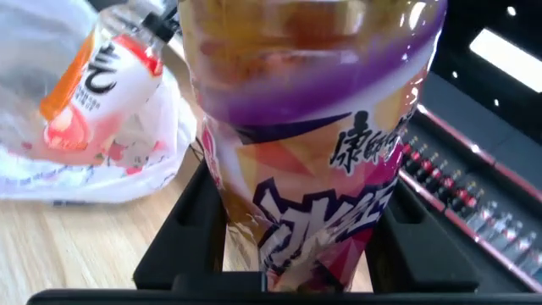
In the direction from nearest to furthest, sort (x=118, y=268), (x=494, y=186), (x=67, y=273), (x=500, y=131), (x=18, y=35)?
1. (x=67, y=273)
2. (x=118, y=268)
3. (x=18, y=35)
4. (x=494, y=186)
5. (x=500, y=131)

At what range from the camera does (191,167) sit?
57.2 centimetres

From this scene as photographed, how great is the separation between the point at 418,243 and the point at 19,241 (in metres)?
0.31

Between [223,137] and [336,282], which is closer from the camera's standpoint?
[223,137]

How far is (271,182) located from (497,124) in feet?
10.65

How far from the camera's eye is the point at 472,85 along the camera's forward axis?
9.165 ft

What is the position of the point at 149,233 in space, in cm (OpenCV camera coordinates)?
(-15.3, 10.4, 35.5)

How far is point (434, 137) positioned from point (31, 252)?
2.69 m

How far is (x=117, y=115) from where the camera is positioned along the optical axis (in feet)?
1.00

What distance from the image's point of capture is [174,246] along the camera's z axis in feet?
0.24

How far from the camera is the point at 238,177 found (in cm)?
7.4

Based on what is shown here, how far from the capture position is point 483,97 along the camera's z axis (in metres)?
2.73

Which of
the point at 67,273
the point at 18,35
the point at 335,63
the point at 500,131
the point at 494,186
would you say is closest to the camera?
the point at 335,63

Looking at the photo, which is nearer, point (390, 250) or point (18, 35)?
point (390, 250)

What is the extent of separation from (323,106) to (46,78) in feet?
1.66

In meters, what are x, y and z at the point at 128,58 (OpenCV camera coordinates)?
(-0.144, -0.094, 0.283)

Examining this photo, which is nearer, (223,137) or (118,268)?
(223,137)

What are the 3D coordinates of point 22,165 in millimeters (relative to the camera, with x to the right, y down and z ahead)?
(-239, 14, 269)

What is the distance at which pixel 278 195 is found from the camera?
7.2 cm

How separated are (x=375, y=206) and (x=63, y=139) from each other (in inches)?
13.18

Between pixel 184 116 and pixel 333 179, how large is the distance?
0.40 metres

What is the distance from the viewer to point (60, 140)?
29.8cm

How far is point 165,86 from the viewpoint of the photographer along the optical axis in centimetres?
42.7
